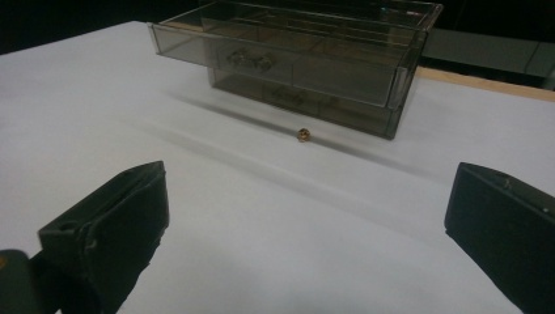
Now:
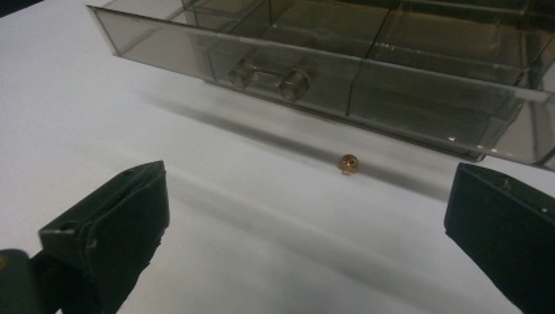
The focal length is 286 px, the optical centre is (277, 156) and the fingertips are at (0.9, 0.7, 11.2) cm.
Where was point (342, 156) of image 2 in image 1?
[299, 130]
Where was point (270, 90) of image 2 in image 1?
[249, 70]
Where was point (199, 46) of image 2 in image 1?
[212, 48]
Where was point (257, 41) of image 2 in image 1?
[243, 40]
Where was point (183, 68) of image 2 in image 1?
[200, 61]
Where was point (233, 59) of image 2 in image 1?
[230, 52]
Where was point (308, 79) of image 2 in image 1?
[270, 62]
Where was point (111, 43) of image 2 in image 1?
[157, 46]
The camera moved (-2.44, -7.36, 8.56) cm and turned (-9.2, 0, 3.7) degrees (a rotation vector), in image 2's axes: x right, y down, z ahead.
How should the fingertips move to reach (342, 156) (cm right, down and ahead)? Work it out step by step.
In image 1: (299, 130)
Lens distortion: small
Corrected for the turn = (299, 130) rotated by (9.2, 0, -3.7) degrees = (296, 81)
Parallax in y = 81 − 156 = -75 px
Pixels from centre = 81 − 156 = -75 px
Depth = (focal length × move down − pixels from centre × move ahead) ÷ parallax = (286 × (-7.36) − (-75) × 8.56) ÷ (-75) = (-2104.96 − (-642)) ÷ (-75) = -1462.96 ÷ (-75) = 19.5 cm
Right of the camera = (x − centre x) × depth ÷ focal length = (342 − 277) × 19.5 ÷ 286 = 4.4 cm
Down from the camera = (y − centre y) × depth ÷ focal length = (156 − 156) × 19.5 ÷ 286 = 0.0 cm
From the fingertips = (right, down, depth) − fingertips = (4.4, 0.0, 19.5) − (0.9, 0.7, 11.2) = (3.5, -0.7, 8.3) cm
Is that point where the fingertips would close? no
